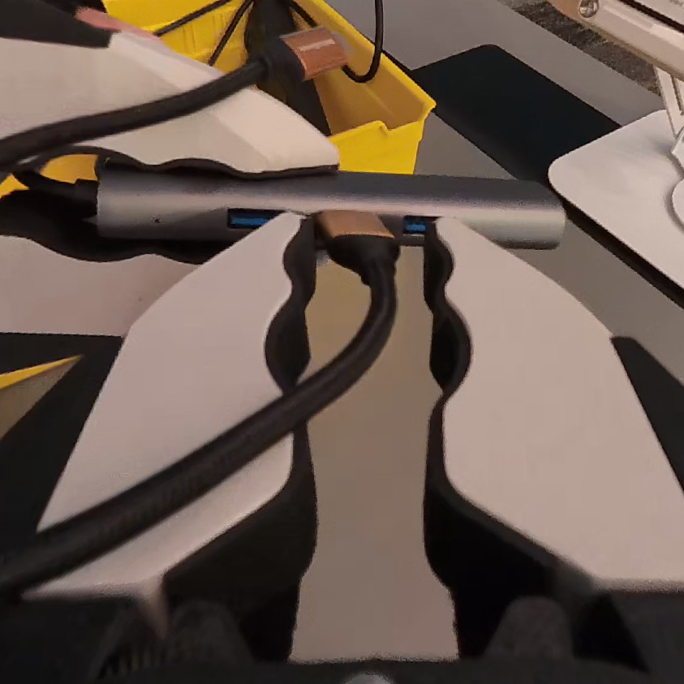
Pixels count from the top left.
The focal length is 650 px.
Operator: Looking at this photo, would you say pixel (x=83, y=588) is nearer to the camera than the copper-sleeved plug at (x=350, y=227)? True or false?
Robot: true
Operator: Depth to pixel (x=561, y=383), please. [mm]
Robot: It's about 87 mm away.
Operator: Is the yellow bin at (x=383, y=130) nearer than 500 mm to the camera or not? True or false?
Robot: true
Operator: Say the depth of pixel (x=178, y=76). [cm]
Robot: Its depth is about 13.5 cm.
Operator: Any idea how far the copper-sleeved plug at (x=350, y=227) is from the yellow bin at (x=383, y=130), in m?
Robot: Straight line: 0.224 m.
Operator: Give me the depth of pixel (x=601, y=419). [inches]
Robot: Approximately 3.2 in.
